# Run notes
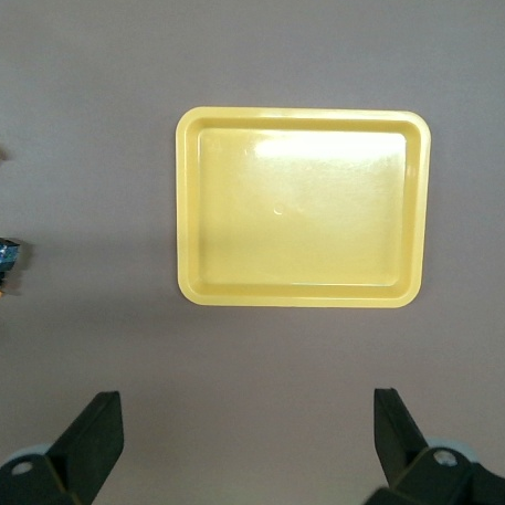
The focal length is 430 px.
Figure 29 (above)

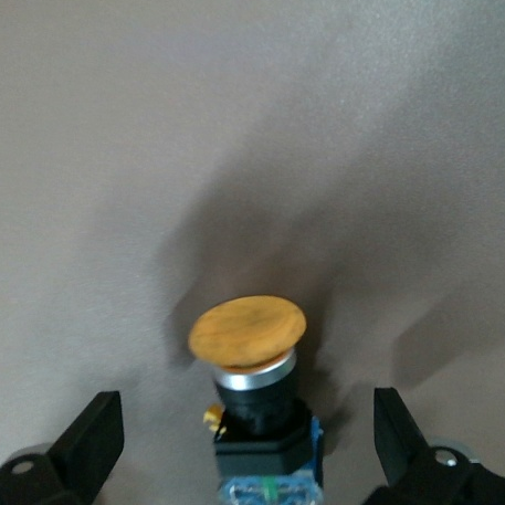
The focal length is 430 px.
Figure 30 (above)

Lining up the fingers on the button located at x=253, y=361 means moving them 0 centimetres to the right and 3 centimetres up.
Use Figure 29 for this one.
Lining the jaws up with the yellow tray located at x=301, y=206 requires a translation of 5 centimetres to the right and 6 centimetres up.
